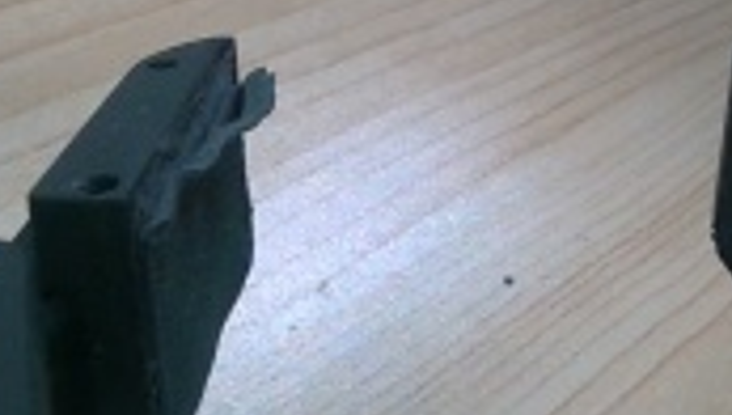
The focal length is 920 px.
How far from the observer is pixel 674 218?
19.3 centimetres

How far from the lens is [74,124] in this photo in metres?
0.163

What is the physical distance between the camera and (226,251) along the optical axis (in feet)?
0.316

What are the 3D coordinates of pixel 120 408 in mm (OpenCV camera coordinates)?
(-21, 17, 81)

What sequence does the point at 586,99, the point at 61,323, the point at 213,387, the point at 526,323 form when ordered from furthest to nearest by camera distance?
1. the point at 586,99
2. the point at 526,323
3. the point at 213,387
4. the point at 61,323

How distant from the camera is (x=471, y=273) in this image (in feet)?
0.559

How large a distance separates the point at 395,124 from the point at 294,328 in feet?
0.166

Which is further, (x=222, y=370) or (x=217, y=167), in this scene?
(x=222, y=370)

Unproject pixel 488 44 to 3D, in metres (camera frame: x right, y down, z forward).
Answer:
(0.028, -0.037, 0.206)

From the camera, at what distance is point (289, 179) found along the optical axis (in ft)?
0.558

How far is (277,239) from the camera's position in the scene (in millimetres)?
163

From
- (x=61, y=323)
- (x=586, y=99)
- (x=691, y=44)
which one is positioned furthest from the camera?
(x=691, y=44)

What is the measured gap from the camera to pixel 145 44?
0.581 ft

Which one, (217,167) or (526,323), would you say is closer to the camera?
(217,167)

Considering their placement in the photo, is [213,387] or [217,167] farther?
[213,387]

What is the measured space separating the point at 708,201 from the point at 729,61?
2.03 inches

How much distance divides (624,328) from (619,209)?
28 mm

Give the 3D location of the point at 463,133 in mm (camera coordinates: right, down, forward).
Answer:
(20, -15, 189)

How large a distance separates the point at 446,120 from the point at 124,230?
12.2cm

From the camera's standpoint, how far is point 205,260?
8.9cm

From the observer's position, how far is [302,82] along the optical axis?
184 millimetres

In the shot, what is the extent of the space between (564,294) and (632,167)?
0.134 ft

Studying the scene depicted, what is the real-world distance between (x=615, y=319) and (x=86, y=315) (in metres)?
0.120
